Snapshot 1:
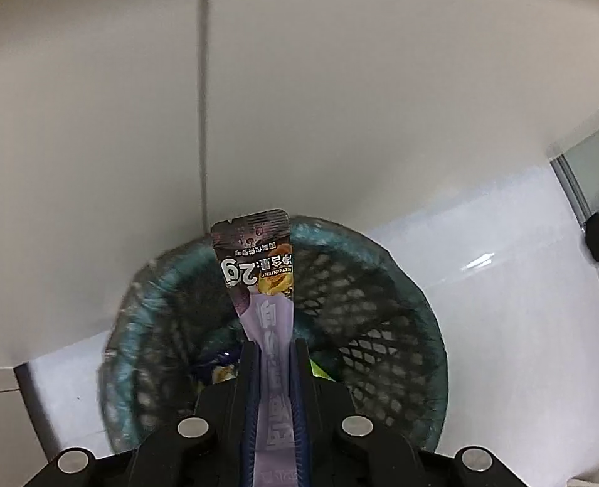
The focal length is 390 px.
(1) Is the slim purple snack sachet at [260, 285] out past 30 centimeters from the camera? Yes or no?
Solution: no
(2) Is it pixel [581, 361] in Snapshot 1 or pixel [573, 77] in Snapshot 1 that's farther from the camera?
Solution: pixel [581, 361] in Snapshot 1
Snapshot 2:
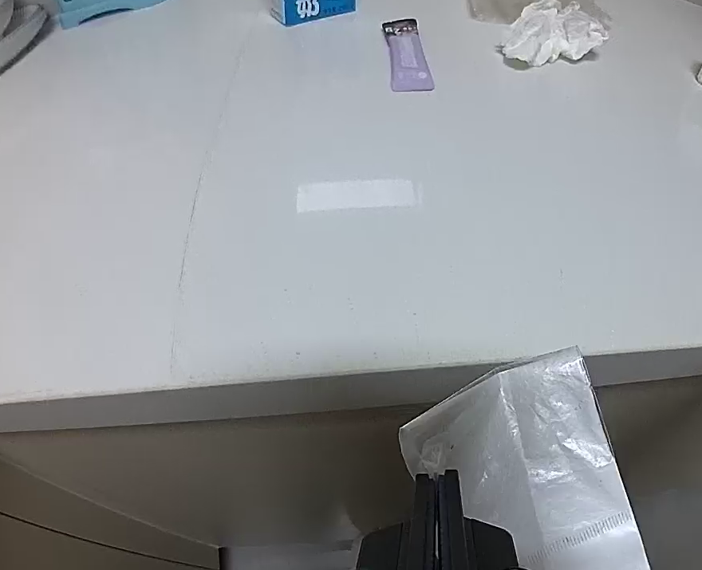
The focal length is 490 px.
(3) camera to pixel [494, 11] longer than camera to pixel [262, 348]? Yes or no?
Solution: yes
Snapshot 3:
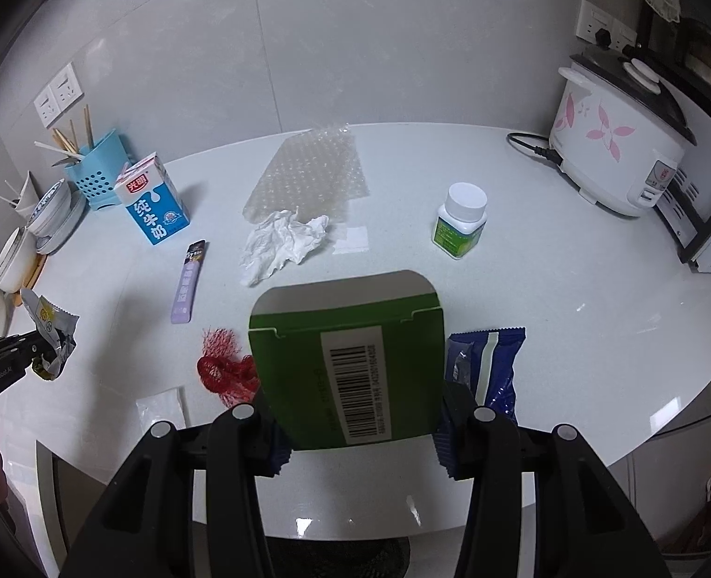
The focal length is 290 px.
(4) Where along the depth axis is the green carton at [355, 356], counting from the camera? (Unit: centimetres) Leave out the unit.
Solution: 6.8
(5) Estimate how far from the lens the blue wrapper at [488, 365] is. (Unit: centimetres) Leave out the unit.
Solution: 18.8
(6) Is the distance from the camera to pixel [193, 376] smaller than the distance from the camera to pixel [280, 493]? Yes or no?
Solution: no
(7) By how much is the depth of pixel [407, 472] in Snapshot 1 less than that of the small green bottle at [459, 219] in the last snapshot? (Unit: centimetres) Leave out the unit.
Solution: 18.0
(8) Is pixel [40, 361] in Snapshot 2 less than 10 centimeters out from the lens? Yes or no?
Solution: no
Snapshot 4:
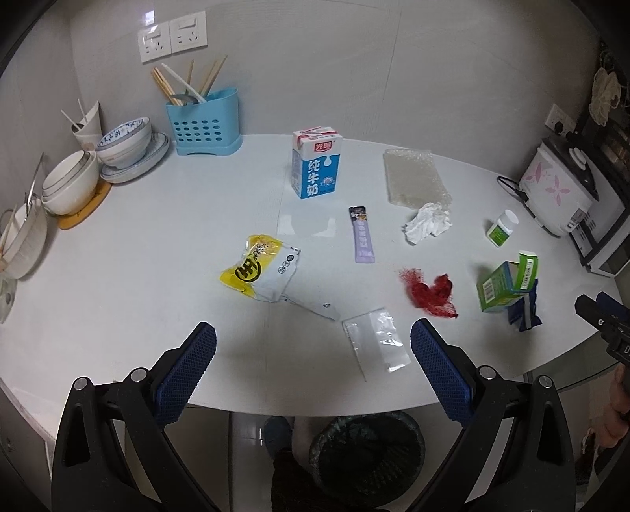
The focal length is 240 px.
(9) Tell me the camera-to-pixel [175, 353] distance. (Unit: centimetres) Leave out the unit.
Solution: 7.6
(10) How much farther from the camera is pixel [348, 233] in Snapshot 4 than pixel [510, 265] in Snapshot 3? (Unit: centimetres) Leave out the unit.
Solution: 8.7
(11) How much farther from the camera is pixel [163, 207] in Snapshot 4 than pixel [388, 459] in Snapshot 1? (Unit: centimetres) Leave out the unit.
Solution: 30.4
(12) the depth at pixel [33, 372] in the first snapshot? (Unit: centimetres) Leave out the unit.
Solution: 62.2
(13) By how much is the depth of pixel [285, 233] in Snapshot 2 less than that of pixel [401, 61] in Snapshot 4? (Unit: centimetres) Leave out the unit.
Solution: 11.9
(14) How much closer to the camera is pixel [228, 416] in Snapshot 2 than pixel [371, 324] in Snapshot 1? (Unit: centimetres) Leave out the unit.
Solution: 17.7
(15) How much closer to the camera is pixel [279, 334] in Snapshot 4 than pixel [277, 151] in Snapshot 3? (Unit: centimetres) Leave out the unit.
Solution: 14.8
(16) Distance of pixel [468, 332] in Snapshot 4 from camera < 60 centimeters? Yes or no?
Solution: yes
